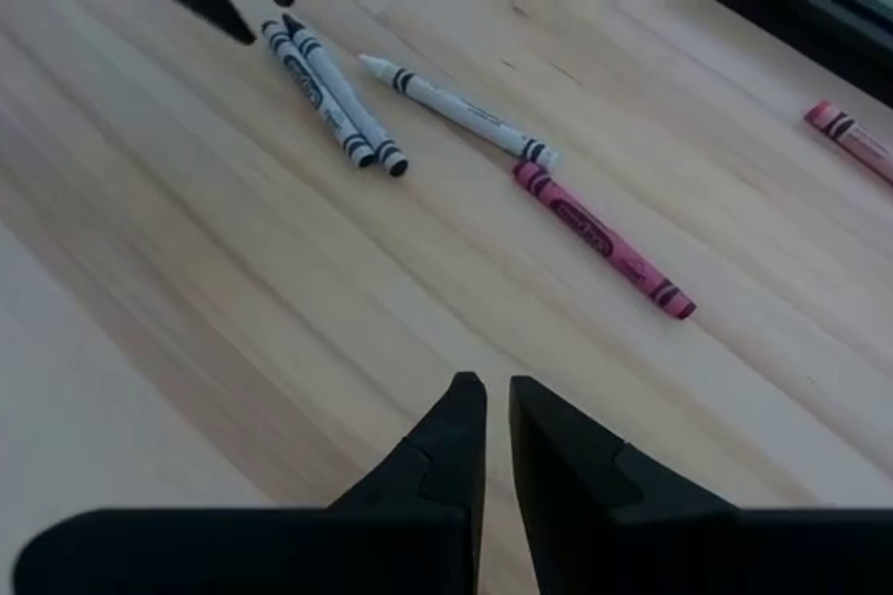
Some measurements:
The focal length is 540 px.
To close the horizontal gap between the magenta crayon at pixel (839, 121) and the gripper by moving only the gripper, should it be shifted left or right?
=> right
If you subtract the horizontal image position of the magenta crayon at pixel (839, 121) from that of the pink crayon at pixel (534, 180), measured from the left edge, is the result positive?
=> no
